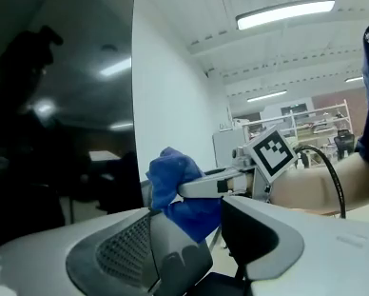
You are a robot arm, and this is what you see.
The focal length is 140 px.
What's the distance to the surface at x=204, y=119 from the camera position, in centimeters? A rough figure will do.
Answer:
The surface at x=204, y=119 sits about 205 cm away.
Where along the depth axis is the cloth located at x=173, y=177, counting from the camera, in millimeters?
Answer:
About 233 mm.
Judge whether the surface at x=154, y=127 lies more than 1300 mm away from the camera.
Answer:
No.
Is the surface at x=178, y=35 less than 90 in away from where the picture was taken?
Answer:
Yes.
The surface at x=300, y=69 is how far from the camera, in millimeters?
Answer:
Depth: 2516 mm.
